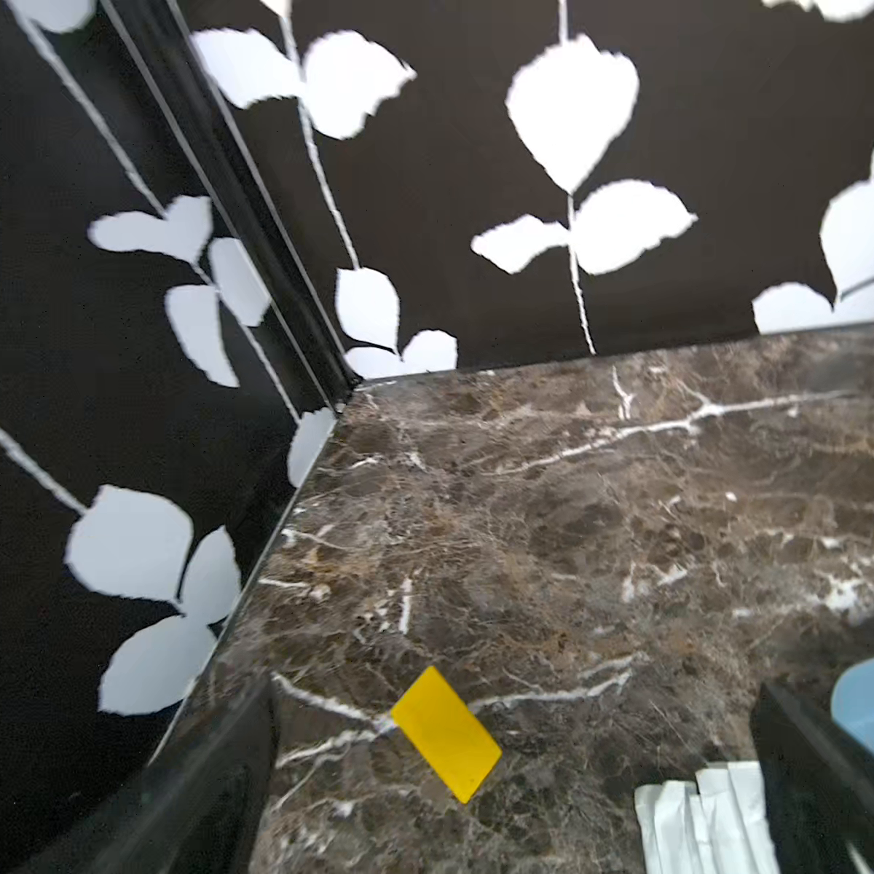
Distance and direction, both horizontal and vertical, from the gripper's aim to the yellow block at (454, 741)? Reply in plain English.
0.025 metres to the left and 0.159 metres down.
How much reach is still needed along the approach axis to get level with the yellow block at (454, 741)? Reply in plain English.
0.092 metres forward.
